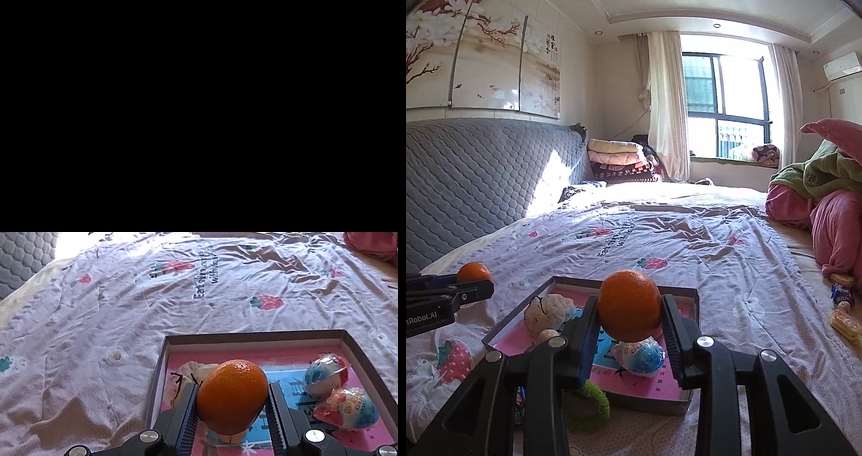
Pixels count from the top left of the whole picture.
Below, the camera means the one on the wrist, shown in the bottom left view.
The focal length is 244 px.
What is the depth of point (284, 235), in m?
0.876
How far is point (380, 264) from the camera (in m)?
0.811
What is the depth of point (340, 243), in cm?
90.1
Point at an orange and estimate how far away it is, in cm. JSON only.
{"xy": [232, 396], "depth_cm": 10.1}
